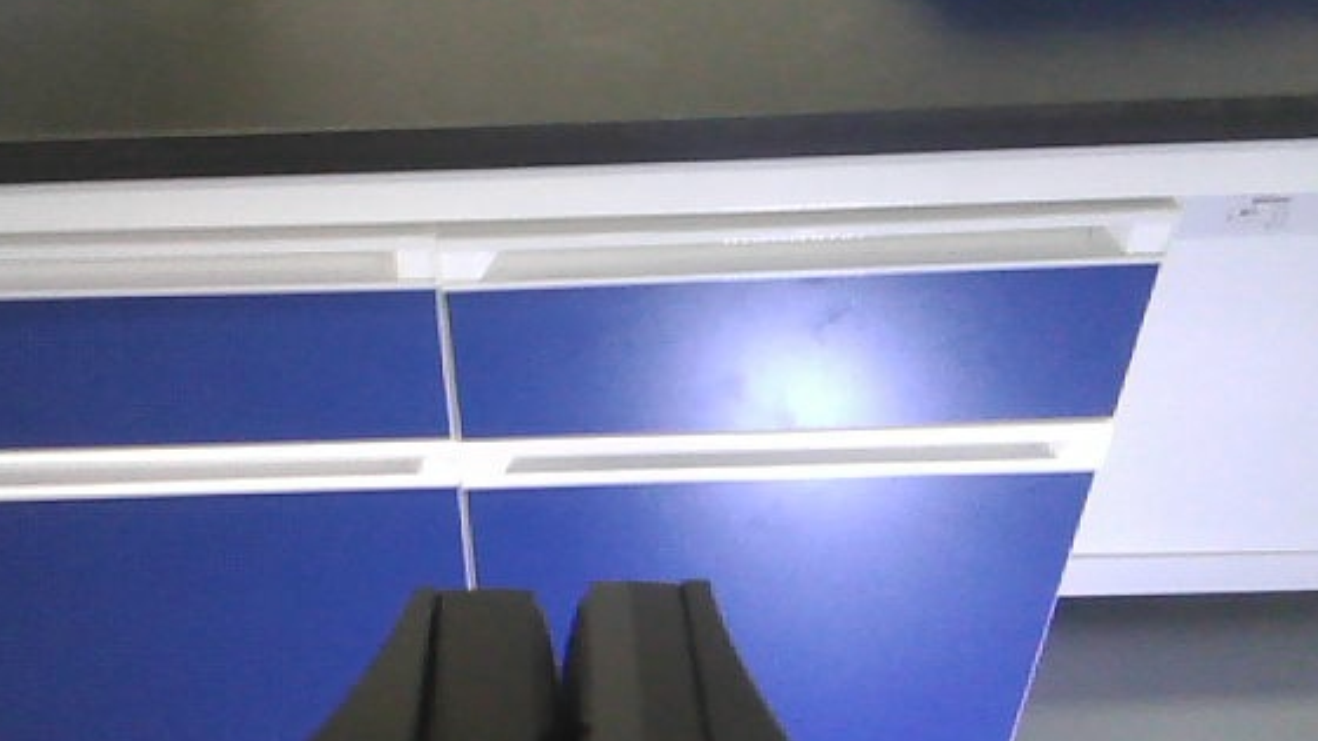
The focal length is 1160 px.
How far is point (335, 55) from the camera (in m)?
0.598
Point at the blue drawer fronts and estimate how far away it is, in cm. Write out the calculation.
Position in the image: (775, 354)
Edge pixels: (462, 367), (1132, 341)
Size in the image = sqrt((1132 - 462)**2 + (367 - 341)**2) = 671 px
Real size ~ 36.7 cm
Depth = focal length * real size / size in the image = 1160 * 36.7 / 671 = 63.4 cm
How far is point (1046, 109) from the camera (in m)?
0.535
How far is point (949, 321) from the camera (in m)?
0.626
